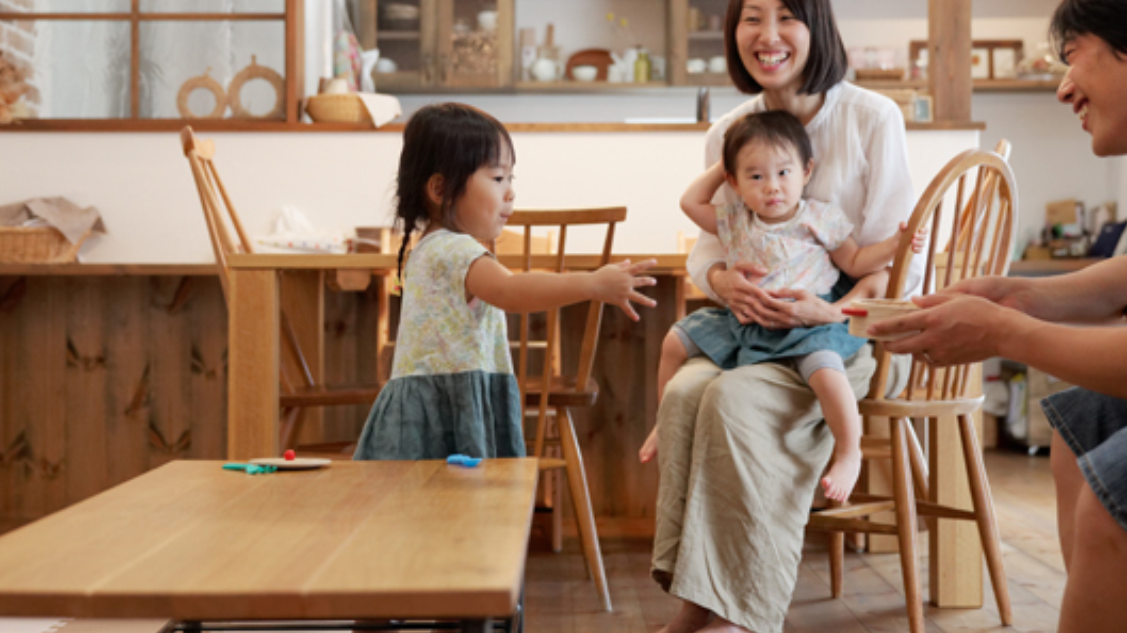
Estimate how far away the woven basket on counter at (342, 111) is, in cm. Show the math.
Endpoints: (305, 109), (369, 113)
True size: about 19.4 cm
Apparent size = sqrt((369 - 305)^2 + (113 - 109)^2) = 64 px
Focal length: about 1250 px
Depth = focal length * true size / apparent size = 1250 * 19.4 / 64 = 378.9 cm
